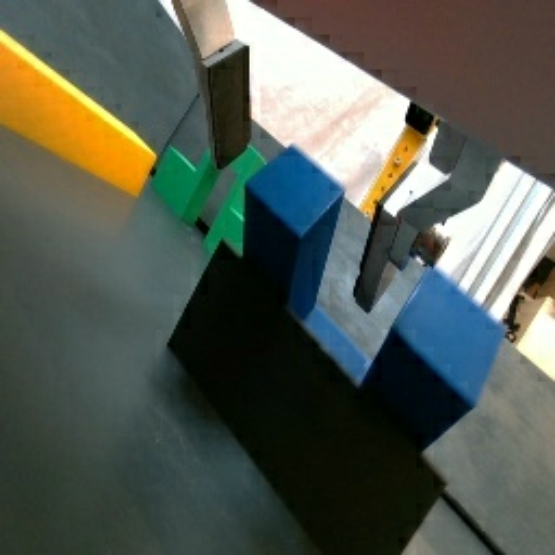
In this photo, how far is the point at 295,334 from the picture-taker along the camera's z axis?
14.3cm

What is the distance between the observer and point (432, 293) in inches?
4.65

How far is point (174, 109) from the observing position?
52.6cm

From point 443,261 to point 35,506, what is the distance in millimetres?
569

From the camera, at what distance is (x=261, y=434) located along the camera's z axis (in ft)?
0.476

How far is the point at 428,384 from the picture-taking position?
110 mm

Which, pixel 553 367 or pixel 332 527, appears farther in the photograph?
pixel 553 367

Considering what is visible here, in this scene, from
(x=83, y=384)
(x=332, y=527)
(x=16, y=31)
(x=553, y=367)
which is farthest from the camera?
(x=553, y=367)

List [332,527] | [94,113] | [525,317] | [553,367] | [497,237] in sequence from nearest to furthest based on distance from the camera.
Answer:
[332,527]
[94,113]
[497,237]
[553,367]
[525,317]

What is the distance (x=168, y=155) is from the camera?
0.416m

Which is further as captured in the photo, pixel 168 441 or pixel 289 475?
pixel 289 475

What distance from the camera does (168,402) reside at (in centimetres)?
13.3

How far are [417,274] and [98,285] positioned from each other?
0.403 meters

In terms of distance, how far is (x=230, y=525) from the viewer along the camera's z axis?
0.358 feet

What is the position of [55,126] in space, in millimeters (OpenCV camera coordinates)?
(-157, -84, 245)

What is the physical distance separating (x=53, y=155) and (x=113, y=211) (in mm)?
53

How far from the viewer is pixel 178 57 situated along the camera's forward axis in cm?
54.1

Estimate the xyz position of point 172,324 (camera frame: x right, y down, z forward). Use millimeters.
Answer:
(-54, 18, 187)

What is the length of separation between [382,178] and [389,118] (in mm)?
100

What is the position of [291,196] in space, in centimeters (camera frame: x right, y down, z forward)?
(0.8, -2.5, 13.4)

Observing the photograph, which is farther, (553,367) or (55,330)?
(553,367)

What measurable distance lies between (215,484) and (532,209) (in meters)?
0.567

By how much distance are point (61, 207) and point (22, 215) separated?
3.9 centimetres
